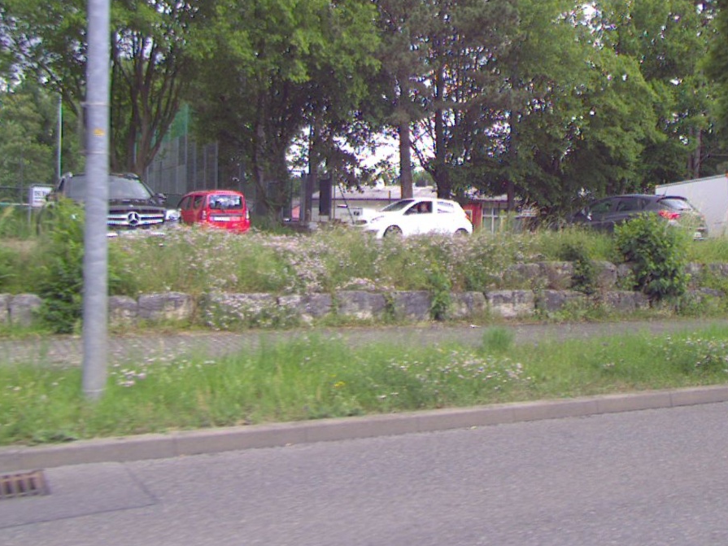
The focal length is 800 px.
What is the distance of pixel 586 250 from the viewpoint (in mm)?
14688

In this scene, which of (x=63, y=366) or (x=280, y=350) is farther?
(x=280, y=350)

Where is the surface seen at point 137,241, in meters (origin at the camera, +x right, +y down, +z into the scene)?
(-3.32, -0.45, 11.90)

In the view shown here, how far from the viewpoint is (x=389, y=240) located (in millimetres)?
13027

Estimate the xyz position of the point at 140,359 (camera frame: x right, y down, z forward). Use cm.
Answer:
(-209, 77, 762)

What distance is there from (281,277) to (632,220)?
24.5 feet

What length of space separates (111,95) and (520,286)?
19.7 metres

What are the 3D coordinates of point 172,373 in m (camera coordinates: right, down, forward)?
(-1.61, 0.81, 6.86)

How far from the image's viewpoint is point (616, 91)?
35.3 meters

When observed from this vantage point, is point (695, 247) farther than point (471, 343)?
Yes

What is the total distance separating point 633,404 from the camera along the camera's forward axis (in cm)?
756

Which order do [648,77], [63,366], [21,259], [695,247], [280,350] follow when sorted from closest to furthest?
1. [63,366]
2. [280,350]
3. [21,259]
4. [695,247]
5. [648,77]

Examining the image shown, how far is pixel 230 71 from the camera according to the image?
28811 mm

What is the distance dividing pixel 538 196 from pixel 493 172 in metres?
2.39

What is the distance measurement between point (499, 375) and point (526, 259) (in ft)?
21.1

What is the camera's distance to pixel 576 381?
7980mm

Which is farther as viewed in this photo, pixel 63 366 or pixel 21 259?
pixel 21 259

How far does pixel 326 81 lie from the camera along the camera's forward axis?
27872 mm

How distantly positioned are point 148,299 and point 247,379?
3.96 m

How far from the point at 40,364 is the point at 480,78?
2865 centimetres

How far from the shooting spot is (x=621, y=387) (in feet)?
25.6

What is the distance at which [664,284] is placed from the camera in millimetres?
15293

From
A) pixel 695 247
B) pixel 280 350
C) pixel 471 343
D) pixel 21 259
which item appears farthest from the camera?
pixel 695 247
